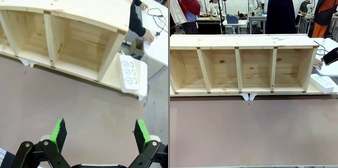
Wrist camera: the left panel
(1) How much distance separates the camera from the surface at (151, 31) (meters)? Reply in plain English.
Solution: From the viewpoint of this photo, the surface at (151, 31) is 0.868 m away.
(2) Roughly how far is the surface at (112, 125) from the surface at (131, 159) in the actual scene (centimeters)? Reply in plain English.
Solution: Going straight from the surface at (112, 125) to the surface at (131, 159) covers 18.0 cm.
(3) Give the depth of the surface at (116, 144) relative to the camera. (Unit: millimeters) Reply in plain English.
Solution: The camera sees the surface at (116, 144) at a depth of 477 mm.
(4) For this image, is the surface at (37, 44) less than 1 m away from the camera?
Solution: yes
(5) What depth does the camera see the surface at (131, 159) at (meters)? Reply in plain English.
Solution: The distance between the lens and the surface at (131, 159) is 0.453 m.
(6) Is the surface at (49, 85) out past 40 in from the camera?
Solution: no
